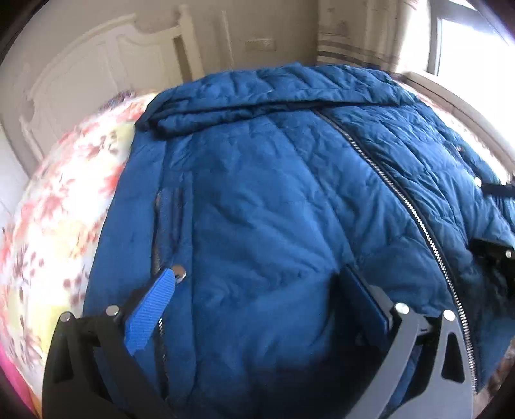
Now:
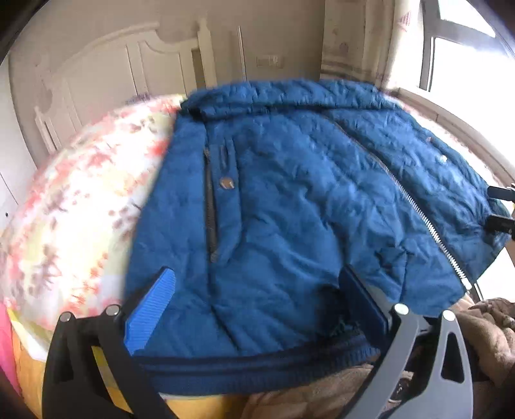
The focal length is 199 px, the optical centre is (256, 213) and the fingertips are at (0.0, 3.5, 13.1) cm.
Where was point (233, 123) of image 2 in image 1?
[199, 141]
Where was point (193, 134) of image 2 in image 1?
[147, 164]
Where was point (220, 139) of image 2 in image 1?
[178, 173]
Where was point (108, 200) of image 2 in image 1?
[60, 269]
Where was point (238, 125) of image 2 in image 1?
[202, 146]
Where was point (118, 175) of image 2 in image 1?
[71, 228]
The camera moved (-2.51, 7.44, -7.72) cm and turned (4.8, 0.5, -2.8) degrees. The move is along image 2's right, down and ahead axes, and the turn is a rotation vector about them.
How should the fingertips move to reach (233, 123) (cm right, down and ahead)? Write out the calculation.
Same point in image 1: (199, 141)
Lens distortion: too large to triangulate
Depth by eye ≈ 28.2 cm
Right of the camera ≈ -3.5 cm
Down from the camera ≈ -13.7 cm
From the fingertips = (right, down, depth) − fingertips = (-3.5, -13.7, 28.2) − (0.0, 3.5, 13.1) = (-3.5, -17.2, 15.1) cm
Is that point where the fingertips would close? no
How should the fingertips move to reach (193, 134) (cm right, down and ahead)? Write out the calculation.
Same point in image 1: (147, 164)
Lens distortion: too large to triangulate
Depth by eye ≈ 27.1 cm
Right of the camera ≈ -9.4 cm
Down from the camera ≈ -11.7 cm
From the fingertips = (right, down, depth) − fingertips = (-9.4, -11.7, 27.1) − (0.0, 3.5, 13.1) = (-9.4, -15.2, 14.0) cm
Is that point where the fingertips would close? no
